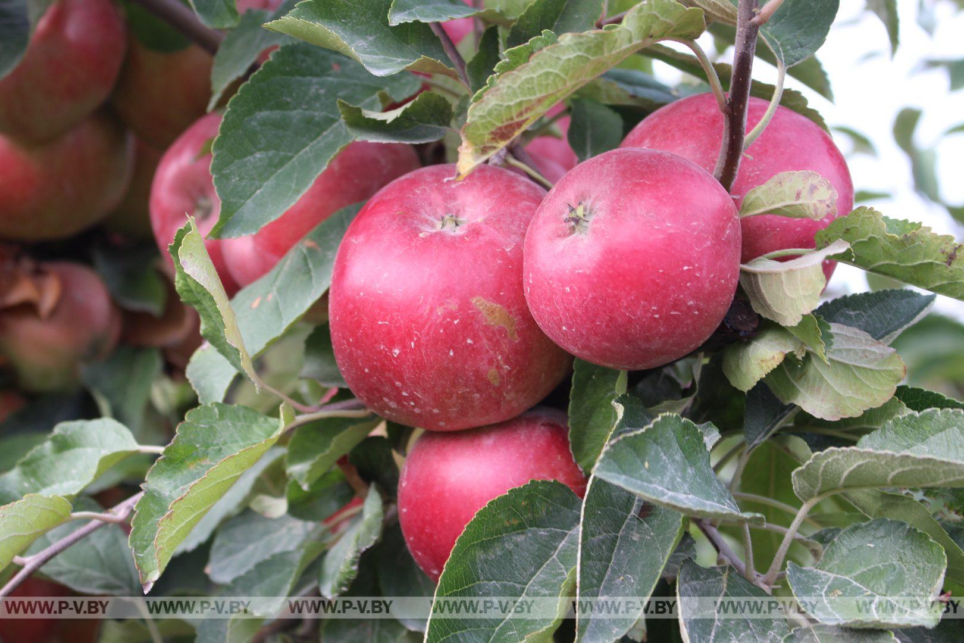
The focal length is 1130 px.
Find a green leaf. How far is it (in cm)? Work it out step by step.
Position in the image: (288, 130)
Edges: (211, 233), (352, 61)
Span in pixels = sqrt((352 - 211)^2 + (233 - 61)^2) = 222 px
True span: about 7.6 cm
Depth = focal length * true span / span in pixels = 1130 * 7.6 / 222 = 38.7 cm
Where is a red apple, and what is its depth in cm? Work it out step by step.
Position in the image: (441, 302)
Edges: (435, 165), (448, 429)
Span in pixels = sqrt((448 - 435)^2 + (429 - 165)^2) = 264 px
True span: about 7.9 cm
Depth = focal length * true span / span in pixels = 1130 * 7.9 / 264 = 33.8 cm
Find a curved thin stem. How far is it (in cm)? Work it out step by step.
Position in the image: (789, 539)
Edges: (764, 582), (814, 496)
Span in pixels = sqrt((814 - 764)^2 + (582 - 496)^2) = 99 px
True span: about 2.8 cm
Depth = focal length * true span / span in pixels = 1130 * 2.8 / 99 = 32.0 cm
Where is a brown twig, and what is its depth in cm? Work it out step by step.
Position in the image: (451, 52)
Edges: (434, 22), (470, 86)
Span in pixels = sqrt((470 - 434)^2 + (86 - 22)^2) = 73 px
True span: about 2.4 cm
Depth = focal length * true span / span in pixels = 1130 * 2.4 / 73 = 37.2 cm
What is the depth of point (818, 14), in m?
0.353
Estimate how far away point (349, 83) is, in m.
0.400
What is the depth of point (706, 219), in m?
0.301
